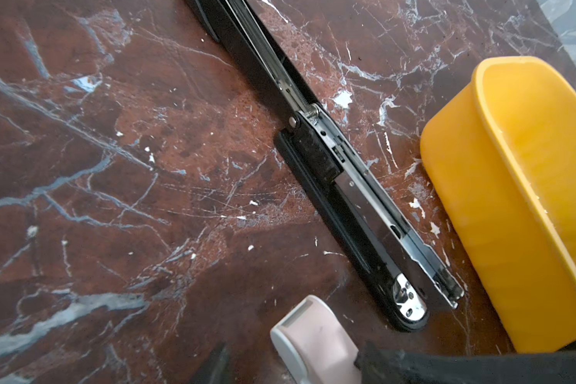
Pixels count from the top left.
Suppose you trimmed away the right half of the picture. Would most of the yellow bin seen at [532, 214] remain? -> no
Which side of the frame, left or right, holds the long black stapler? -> right
